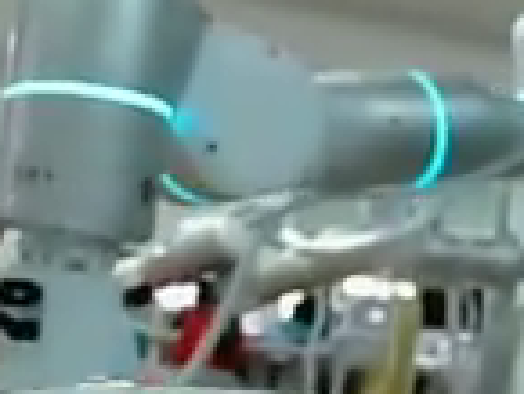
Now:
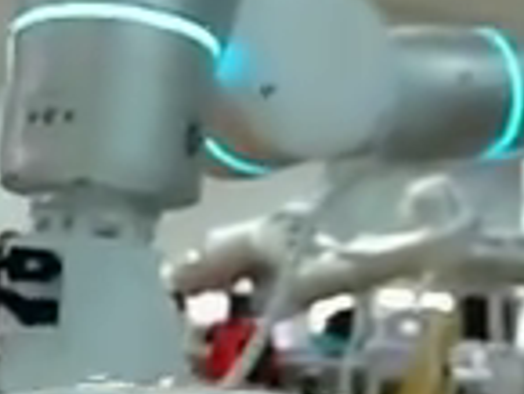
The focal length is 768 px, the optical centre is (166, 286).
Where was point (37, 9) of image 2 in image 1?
[24, 82]
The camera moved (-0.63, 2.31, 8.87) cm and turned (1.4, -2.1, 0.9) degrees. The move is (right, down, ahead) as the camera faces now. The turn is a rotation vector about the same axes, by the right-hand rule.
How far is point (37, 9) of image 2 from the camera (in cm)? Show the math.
Same point in image 1: (24, 82)
Lens distortion: too large to triangulate
Estimated depth ≈ 32.3 cm
